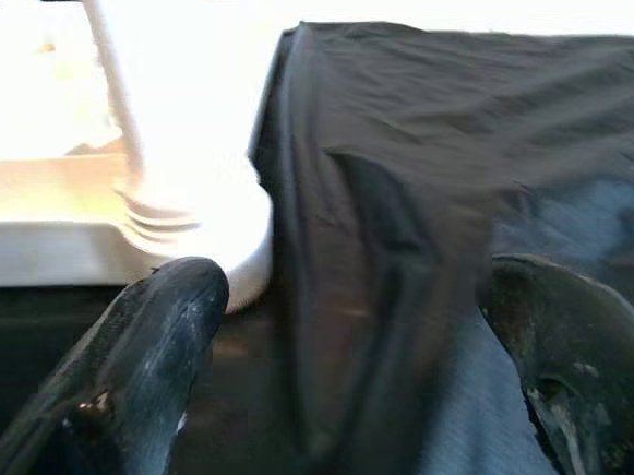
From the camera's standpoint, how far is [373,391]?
15.0cm

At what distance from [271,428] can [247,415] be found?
0.010 meters

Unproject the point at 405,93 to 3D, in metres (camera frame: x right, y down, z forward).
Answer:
(0.081, -0.133, 0.404)

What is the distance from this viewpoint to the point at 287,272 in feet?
0.649

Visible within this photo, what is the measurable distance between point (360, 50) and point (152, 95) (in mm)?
441

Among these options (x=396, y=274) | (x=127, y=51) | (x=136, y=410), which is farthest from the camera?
(x=396, y=274)

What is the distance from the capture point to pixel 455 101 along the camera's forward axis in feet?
1.262

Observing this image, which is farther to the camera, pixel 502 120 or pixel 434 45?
pixel 434 45

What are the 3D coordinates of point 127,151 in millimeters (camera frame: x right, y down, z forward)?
(-62, -28, 142)

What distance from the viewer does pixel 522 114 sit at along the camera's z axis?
1.165 feet

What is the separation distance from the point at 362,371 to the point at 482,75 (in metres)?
0.378

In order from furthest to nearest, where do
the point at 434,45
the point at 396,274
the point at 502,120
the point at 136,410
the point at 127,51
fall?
1. the point at 434,45
2. the point at 502,120
3. the point at 396,274
4. the point at 127,51
5. the point at 136,410

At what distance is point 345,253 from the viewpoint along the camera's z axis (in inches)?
8.11

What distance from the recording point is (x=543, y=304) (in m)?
0.078

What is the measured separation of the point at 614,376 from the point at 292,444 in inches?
4.08

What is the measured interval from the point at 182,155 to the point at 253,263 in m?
0.051

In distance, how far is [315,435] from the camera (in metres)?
0.142

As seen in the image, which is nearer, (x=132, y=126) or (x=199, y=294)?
(x=199, y=294)

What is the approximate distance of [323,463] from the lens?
0.134 meters

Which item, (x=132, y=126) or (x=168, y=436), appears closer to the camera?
(x=168, y=436)

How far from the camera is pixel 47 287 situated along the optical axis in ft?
0.603

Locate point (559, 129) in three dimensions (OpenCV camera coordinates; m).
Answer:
(0.181, -0.081, 0.327)

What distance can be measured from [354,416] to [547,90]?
0.372 metres
